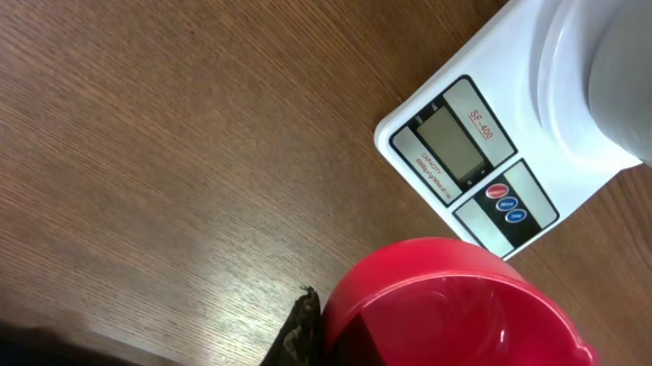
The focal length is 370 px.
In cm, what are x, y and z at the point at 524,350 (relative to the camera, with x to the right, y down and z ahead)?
(5.3, 4.5, 9.4)

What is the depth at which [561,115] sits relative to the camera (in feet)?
0.674

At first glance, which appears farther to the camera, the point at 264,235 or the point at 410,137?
the point at 264,235

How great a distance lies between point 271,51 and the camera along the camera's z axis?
0.616 feet

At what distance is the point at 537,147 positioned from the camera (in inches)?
8.89

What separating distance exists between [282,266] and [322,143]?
8.7 centimetres

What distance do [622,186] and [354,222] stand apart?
23.3cm

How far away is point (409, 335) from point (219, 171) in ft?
0.470

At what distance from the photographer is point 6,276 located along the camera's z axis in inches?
7.88

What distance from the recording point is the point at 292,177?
0.716 ft

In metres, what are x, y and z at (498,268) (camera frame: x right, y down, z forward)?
(0.038, 0.019, 0.080)

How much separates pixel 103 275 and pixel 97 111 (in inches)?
3.83

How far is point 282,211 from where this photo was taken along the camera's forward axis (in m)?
0.226

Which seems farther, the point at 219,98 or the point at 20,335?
the point at 20,335

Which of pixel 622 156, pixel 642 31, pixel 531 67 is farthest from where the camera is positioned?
pixel 622 156

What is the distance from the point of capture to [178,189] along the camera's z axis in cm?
20.4

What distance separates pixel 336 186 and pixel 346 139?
3.1cm

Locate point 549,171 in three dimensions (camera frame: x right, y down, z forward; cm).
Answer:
(14.7, -0.8, 23.6)

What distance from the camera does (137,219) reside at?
20.5 centimetres

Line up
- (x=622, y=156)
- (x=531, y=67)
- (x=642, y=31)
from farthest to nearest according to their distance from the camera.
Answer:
1. (x=622, y=156)
2. (x=531, y=67)
3. (x=642, y=31)

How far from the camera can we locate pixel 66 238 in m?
0.200

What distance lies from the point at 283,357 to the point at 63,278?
0.205 metres

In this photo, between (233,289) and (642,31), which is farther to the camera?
(233,289)
